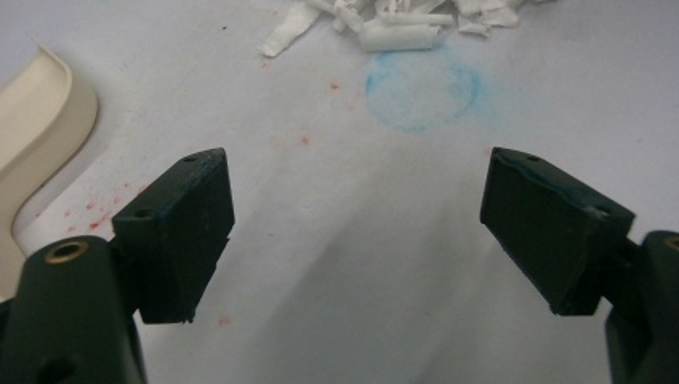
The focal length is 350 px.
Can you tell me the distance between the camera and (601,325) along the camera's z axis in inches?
3.75

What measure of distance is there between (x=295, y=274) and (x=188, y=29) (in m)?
0.16

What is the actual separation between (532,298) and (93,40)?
0.899ft

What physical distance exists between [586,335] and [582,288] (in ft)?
0.12

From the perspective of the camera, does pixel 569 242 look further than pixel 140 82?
No

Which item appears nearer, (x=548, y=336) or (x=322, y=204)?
(x=548, y=336)

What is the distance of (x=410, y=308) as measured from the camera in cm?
10.8

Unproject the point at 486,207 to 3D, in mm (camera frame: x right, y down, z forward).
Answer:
(41, 4, 98)

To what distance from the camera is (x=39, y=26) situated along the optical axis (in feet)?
0.80

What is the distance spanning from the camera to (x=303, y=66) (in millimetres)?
164

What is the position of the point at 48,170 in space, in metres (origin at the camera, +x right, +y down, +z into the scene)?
(-0.141, -0.011, 0.167)

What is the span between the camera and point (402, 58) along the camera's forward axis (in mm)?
152

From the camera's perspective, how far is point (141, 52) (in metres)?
0.20

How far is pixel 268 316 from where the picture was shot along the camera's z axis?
117 millimetres

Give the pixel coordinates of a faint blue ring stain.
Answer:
[423, 90]

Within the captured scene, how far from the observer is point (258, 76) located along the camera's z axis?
0.17 m

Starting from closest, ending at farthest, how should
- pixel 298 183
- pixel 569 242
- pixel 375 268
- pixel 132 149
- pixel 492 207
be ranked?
pixel 569 242 < pixel 492 207 < pixel 375 268 < pixel 298 183 < pixel 132 149

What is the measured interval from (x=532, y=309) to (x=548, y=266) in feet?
0.10
